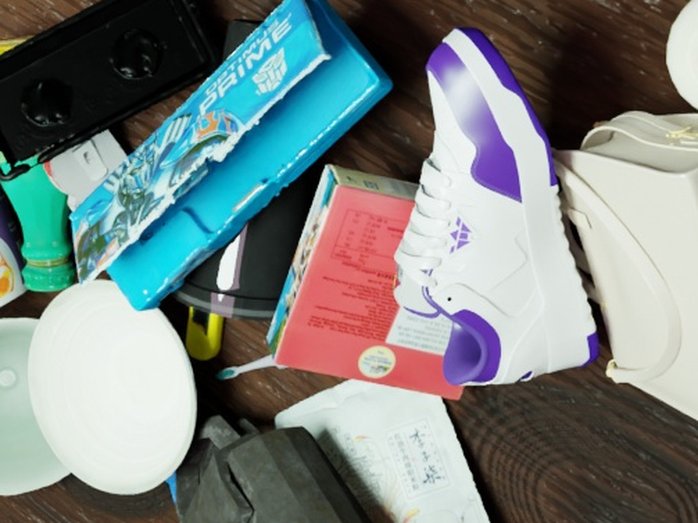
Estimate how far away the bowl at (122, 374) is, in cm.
105.6
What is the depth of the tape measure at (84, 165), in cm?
102.6
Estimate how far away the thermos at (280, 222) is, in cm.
93.7
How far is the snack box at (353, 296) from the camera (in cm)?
88.7
